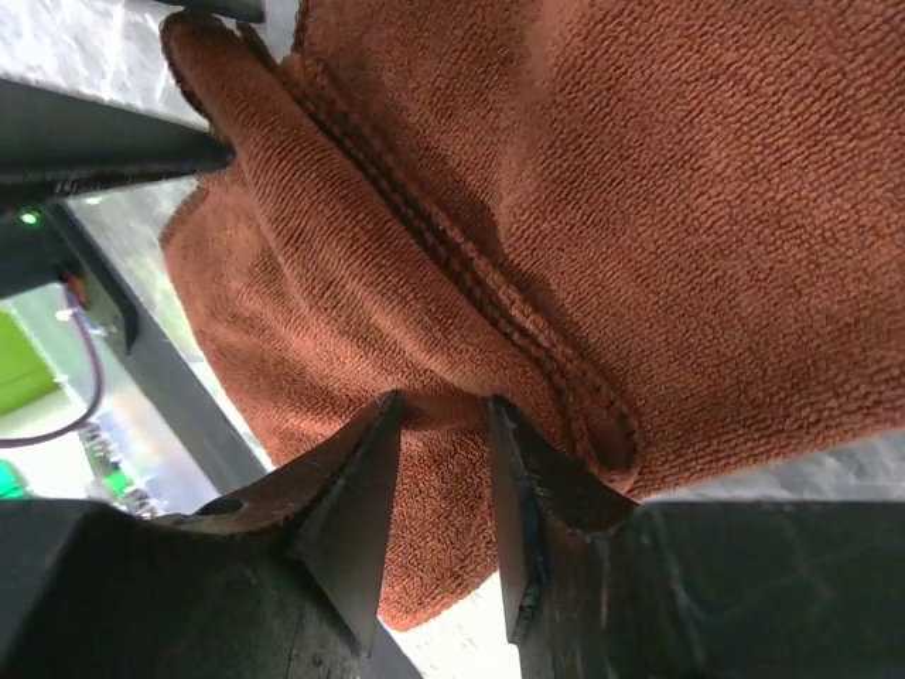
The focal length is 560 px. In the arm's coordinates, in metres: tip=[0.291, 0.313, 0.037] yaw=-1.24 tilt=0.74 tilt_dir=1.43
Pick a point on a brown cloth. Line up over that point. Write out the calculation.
Brown cloth: pixel (614, 215)
Where the gripper would land: (443, 405)
Error right in the image ≈ 0.034 m
Error up in the image ≈ 0.057 m
Image right, in the arm's axes = (cos(yaw), sin(yaw)) = (cos(-1.24), sin(-1.24)) = (0.325, -0.946)
Image up, in the arm's axes = (-sin(yaw), cos(yaw)) = (0.946, 0.325)
Move = error right · image right + error up · image up = 0.034 · (0.325, -0.946) + 0.057 · (0.946, 0.325) = (0.065, -0.014) m
Target = tip + move = (0.291, 0.313) + (0.065, -0.014) = (0.356, 0.299) m
Distance to move = √(0.065² + (-0.014)²) = 0.066 m
Lined up to begin with (within 0.02 m)? 0.066 ≥ 0.02, so no
